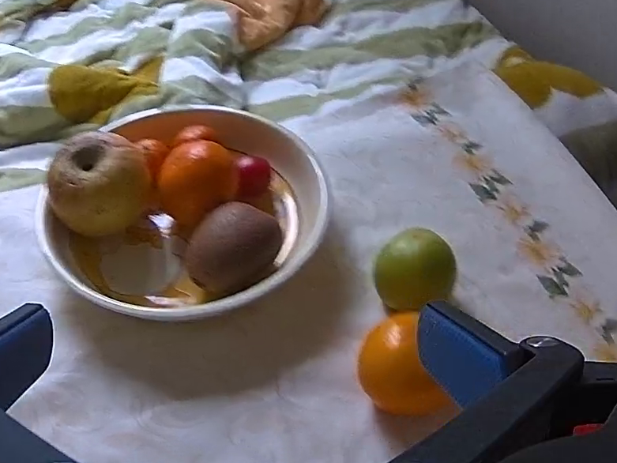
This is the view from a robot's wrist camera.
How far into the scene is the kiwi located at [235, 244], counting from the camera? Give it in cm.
34.7 centimeters
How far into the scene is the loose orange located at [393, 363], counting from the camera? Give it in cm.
28.3 centimeters
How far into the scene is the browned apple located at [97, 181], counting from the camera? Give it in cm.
36.3 centimeters
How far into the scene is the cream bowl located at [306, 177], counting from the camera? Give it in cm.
41.4 centimeters
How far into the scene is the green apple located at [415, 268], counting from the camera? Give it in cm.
33.1 centimeters
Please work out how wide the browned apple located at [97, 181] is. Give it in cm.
6.8 centimeters
